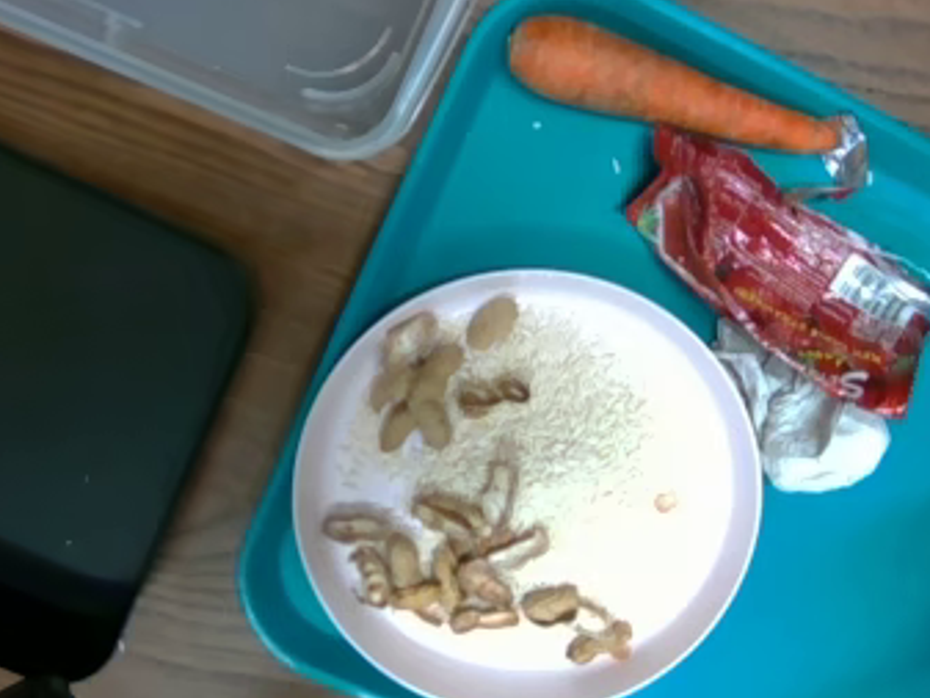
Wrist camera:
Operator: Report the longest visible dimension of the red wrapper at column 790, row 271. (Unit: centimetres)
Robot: About 12.3cm, I think.
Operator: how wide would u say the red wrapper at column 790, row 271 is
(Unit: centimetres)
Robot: Maybe 5.3cm.
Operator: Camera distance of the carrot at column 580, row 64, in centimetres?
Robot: Looks like 31.8cm.
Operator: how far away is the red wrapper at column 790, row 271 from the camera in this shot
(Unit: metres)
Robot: Looks like 0.346m.
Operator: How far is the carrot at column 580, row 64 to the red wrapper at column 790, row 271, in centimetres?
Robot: It comes to 11.2cm.
